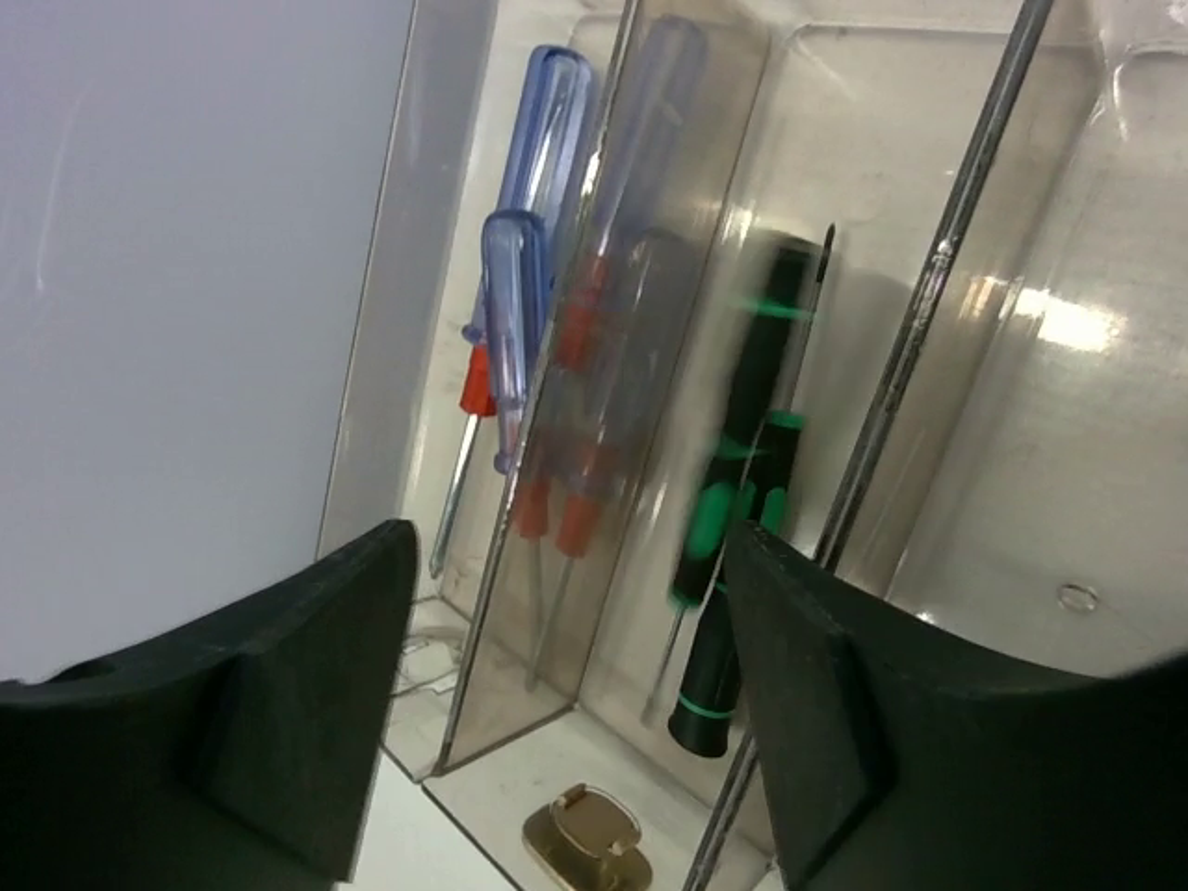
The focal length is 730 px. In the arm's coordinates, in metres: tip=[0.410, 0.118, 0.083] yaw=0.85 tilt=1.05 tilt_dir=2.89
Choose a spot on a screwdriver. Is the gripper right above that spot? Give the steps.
Screwdriver: at (786, 301)
Going straight down, the gripper lands at: (742, 511)
Offset right in the image ≈ 0.021 m
Offset up in the image ≈ 0.055 m
Image right, in the arm's axes = (cos(yaw), sin(yaw)) = (cos(0.85), sin(0.85)) = (0.660, 0.751)
Image up, in the arm's axes = (-sin(yaw), cos(yaw)) = (-0.751, 0.660)
Move = offset right × image right + offset up × image up = 0.021 × (0.660, 0.751) + 0.055 × (-0.751, 0.660) = (-0.027, 0.052) m
Target = tip + move = (0.410, 0.118) + (-0.027, 0.052) = (0.383, 0.170) m
Distance to move = √((-0.027)² + 0.052²) = 0.059 m
Lined up (within 0.02 m)? 0.059 ≥ 0.02, so no
